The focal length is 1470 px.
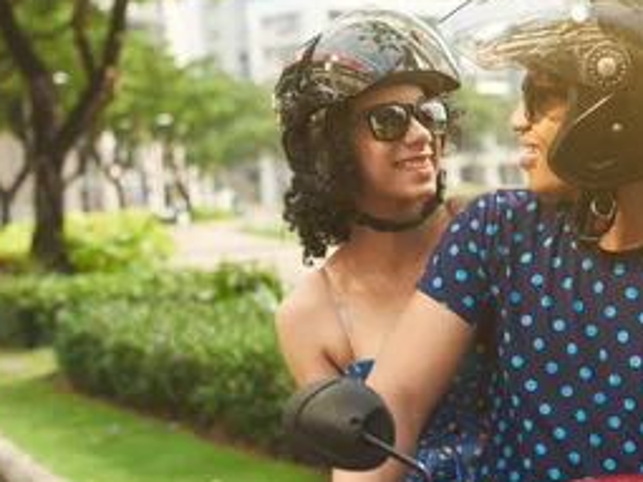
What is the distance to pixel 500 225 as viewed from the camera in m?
2.19

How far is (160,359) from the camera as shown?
9.42 m

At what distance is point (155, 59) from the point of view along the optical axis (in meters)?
55.6

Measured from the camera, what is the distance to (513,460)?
223 cm

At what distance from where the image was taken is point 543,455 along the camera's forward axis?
2.15 m

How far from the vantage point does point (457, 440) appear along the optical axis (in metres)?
2.46

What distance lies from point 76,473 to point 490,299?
19.3ft

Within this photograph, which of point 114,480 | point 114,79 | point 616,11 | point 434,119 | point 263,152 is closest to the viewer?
point 616,11

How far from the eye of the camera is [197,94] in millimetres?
57194

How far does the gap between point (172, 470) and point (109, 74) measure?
1015cm

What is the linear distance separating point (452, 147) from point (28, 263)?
1456 cm

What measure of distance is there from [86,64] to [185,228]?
4804 cm

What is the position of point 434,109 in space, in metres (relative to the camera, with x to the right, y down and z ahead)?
(0.21, -0.25, 2.77)

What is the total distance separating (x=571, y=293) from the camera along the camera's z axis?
2.09 metres

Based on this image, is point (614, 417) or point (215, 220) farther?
point (215, 220)

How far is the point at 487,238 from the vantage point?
218cm

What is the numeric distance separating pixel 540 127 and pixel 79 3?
15.4 m

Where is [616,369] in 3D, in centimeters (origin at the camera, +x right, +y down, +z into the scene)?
(41, 18, 204)

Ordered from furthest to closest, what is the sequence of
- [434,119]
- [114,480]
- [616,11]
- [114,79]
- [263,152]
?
[263,152]
[114,79]
[114,480]
[434,119]
[616,11]

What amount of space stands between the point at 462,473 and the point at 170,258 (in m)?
18.3

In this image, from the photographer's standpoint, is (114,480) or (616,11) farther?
(114,480)

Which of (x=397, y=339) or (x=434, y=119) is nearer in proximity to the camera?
(x=397, y=339)

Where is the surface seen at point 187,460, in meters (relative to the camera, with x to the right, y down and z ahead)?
(-0.71, 1.17, 7.80)
